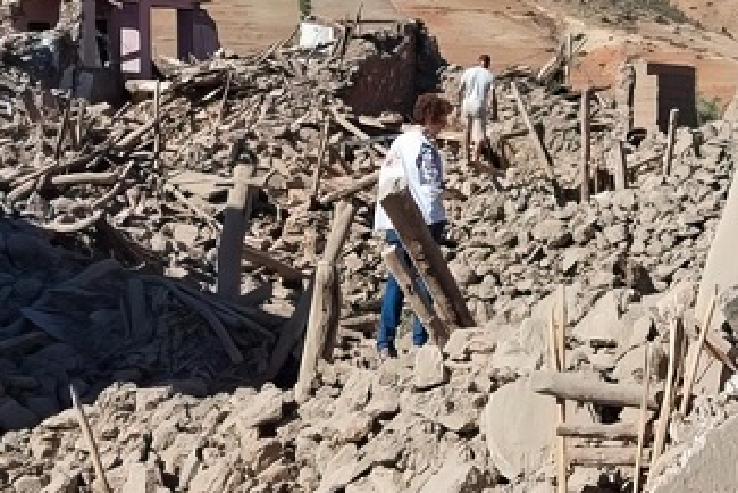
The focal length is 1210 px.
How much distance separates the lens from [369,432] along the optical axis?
17.8 ft

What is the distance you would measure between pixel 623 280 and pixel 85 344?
130 inches

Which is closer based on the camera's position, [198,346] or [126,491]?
[126,491]

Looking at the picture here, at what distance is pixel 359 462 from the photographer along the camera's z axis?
518 centimetres

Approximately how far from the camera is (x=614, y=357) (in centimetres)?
495

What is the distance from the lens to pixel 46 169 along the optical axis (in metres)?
12.6

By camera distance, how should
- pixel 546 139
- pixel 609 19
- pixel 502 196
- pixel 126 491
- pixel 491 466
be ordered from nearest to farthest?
pixel 491 466
pixel 126 491
pixel 502 196
pixel 546 139
pixel 609 19

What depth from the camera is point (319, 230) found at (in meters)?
11.7

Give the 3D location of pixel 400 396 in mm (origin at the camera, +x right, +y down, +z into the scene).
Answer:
(151, 672, 5543)

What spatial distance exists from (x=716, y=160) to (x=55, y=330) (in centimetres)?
513

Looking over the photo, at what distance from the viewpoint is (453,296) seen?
6.78m

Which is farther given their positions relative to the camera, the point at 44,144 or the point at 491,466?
the point at 44,144

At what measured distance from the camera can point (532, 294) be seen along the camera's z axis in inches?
315

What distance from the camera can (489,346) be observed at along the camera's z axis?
5.87 metres

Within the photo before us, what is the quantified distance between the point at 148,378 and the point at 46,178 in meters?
5.58

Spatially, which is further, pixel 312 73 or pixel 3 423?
pixel 312 73

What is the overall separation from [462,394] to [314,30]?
12.9 m

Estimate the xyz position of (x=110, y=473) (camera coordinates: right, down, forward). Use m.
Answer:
(-1.20, 1.06, 6.05)

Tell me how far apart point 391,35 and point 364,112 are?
1.81 m

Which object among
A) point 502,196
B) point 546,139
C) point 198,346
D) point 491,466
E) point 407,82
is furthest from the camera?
point 407,82

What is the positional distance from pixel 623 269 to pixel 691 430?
10.7ft

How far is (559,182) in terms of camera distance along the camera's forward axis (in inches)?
450

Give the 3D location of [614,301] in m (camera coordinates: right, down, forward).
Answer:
(1.12, 0.25, 5.47)
